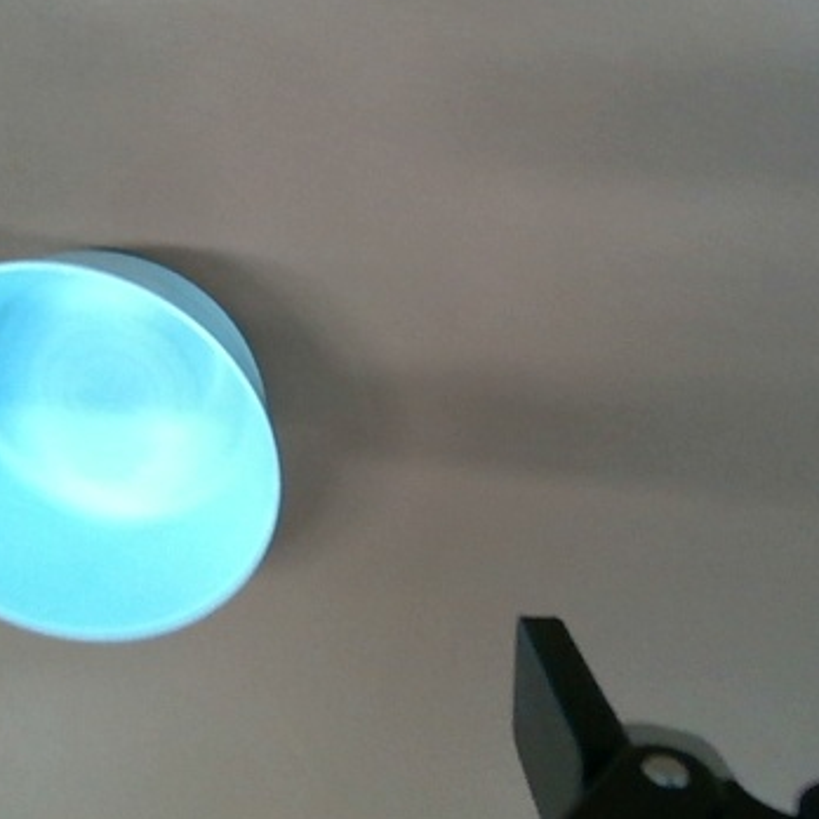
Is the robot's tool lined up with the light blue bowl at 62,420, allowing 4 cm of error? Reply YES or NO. NO.
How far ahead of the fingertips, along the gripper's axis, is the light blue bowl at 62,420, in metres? 0.129
